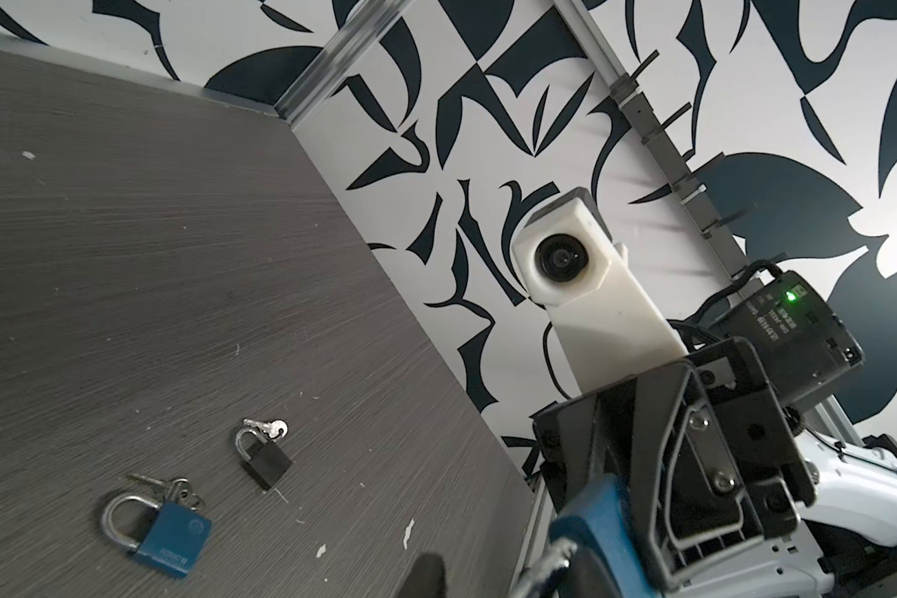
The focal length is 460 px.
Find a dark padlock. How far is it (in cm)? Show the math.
Pixel: (267, 462)
Edges: (258, 421), (268, 489)
Span in pixels = √((268 - 258)² + (489 - 421)²) = 69 px
Real span ≈ 5.9 cm
Distance = focal length · real span / span in pixels = 460 · 5.9 / 69 = 39.3 cm
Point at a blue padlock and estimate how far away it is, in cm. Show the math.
Pixel: (170, 545)
Edges: (125, 493), (200, 551)
Span in pixels = √((200 - 125)² + (551 - 493)²) = 95 px
Real span ≈ 6.0 cm
Distance = focal length · real span / span in pixels = 460 · 6.0 / 95 = 29.1 cm
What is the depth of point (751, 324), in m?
0.25
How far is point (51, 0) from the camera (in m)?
0.44
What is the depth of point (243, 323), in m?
0.46
